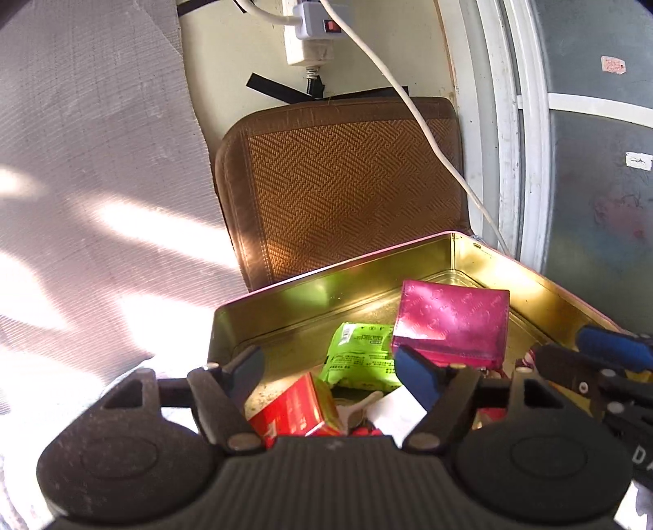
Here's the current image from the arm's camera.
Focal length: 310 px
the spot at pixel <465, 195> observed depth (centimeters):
44.3
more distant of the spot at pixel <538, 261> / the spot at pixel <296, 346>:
spot at pixel <538, 261>
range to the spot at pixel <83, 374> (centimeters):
28.2
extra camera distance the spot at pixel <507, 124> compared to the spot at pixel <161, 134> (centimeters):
11.5
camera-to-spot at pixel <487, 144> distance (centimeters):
39.3
